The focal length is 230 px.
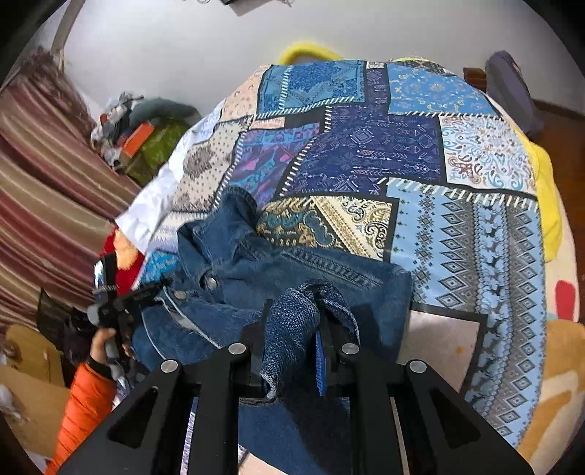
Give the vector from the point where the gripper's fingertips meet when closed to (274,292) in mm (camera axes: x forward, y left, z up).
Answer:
(93, 21, -10)

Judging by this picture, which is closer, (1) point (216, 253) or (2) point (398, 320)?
(2) point (398, 320)

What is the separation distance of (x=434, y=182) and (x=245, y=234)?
221 millimetres

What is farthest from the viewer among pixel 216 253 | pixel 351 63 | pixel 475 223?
pixel 351 63

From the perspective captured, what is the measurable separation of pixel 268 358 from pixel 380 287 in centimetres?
12.0

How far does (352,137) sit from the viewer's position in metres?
0.286

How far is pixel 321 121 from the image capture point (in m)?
0.386

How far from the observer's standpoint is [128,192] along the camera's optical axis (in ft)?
4.624

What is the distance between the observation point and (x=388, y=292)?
0.159m

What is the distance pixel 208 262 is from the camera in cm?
32.2

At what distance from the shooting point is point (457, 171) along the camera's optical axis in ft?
0.653

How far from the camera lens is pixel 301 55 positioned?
2.917ft

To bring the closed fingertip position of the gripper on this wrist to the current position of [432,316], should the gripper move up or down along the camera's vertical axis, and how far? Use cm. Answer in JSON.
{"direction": "down", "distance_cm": 2.2}

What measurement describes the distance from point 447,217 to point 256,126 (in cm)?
44.0

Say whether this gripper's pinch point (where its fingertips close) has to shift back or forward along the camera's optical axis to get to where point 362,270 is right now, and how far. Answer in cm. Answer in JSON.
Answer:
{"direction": "forward", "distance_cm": 5.6}

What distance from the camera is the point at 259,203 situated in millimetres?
322

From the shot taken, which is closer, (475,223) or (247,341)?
(247,341)

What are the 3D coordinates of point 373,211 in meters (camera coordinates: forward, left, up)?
(0.212, -0.078, 0.035)

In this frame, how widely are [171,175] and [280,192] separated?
0.507m

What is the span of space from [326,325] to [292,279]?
118 millimetres

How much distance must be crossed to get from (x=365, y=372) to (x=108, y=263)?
0.402 meters

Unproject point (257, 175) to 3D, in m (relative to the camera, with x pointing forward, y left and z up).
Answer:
(0.412, 0.072, 0.135)

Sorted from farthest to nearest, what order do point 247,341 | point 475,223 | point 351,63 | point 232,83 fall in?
point 232,83, point 351,63, point 475,223, point 247,341

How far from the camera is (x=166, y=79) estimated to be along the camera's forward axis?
102.5 centimetres

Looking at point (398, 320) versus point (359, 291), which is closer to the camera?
point (398, 320)

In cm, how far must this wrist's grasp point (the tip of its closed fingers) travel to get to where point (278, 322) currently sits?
3.8

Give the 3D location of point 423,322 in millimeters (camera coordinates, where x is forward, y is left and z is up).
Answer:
(156, -107, -63)
